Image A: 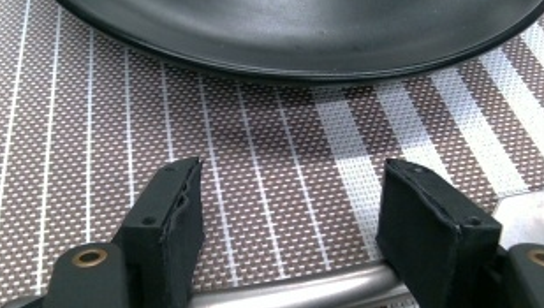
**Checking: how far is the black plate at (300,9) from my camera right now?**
Somewhere near 14.7 cm.

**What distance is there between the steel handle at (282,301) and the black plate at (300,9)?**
Best guess: 10.6 cm.

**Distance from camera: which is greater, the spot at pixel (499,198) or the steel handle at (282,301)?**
The spot at pixel (499,198), it's more distant.

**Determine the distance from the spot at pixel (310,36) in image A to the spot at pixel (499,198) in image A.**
Estimated: 8.1 cm.

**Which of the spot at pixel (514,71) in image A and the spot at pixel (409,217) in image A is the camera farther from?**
The spot at pixel (514,71) in image A is farther.

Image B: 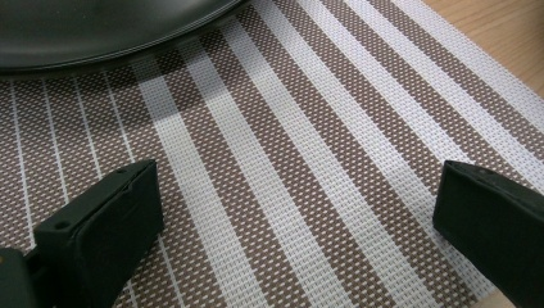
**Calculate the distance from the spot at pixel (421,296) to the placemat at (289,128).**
About 7.2 cm.

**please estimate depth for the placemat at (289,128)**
It's about 11.2 cm away.

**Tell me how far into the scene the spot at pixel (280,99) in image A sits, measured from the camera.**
That's 13.4 cm.

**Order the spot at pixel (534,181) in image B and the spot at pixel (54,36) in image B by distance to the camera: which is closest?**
The nearer one is the spot at pixel (534,181) in image B.

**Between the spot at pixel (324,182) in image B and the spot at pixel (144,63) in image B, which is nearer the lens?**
the spot at pixel (324,182) in image B

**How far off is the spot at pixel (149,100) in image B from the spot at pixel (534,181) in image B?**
Around 15.3 cm.

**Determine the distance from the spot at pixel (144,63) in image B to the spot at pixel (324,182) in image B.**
9.8 cm

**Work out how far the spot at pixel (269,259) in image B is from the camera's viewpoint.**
Somewhere near 9.0 cm.

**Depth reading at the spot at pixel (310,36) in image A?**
It's about 13.9 cm away.

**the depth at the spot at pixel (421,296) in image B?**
Maybe 8.5 cm.

